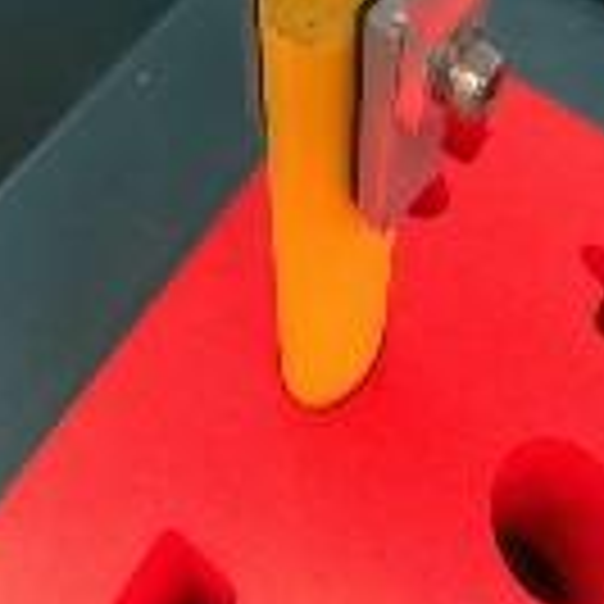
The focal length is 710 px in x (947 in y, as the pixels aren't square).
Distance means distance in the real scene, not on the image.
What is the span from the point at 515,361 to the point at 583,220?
49mm

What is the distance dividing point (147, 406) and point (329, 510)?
0.174 feet

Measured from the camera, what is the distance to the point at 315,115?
0.127 metres

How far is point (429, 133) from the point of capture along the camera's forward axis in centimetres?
13.5

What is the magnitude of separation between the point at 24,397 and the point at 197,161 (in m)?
0.101

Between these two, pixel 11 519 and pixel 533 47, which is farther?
pixel 533 47

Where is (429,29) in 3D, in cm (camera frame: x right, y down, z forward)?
(2.0, -3.2, 10.9)

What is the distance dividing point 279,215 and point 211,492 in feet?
0.198

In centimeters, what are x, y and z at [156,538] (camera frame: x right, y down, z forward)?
(-3.6, 4.3, 17.5)

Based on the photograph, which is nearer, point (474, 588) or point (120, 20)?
point (474, 588)

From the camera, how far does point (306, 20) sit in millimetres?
119

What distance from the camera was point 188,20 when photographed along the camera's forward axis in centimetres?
34.0

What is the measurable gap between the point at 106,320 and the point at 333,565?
12.8 centimetres

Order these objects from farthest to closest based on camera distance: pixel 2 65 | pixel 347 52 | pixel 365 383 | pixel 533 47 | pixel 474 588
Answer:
pixel 533 47 > pixel 2 65 > pixel 365 383 > pixel 474 588 > pixel 347 52

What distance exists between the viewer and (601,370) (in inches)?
7.79

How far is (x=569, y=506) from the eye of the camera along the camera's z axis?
7.87 inches

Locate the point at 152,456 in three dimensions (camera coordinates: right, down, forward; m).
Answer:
(-0.039, 0.030, 0.184)

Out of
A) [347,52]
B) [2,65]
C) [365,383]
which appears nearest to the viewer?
[347,52]

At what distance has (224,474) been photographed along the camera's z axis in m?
0.182

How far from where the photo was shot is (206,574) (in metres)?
0.180

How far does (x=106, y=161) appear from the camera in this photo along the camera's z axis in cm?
29.8

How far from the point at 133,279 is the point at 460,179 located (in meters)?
0.125
